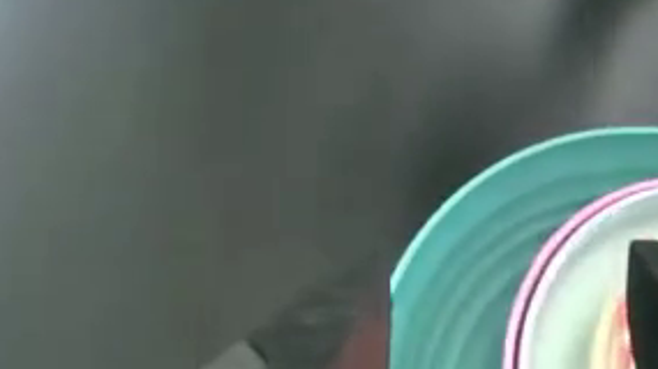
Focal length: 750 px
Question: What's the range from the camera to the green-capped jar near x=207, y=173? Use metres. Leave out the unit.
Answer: no green-capped jar visible

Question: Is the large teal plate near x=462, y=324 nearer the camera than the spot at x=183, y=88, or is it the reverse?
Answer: large teal plate near x=462, y=324

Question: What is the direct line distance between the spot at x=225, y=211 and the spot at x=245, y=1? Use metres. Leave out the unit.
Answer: 0.111

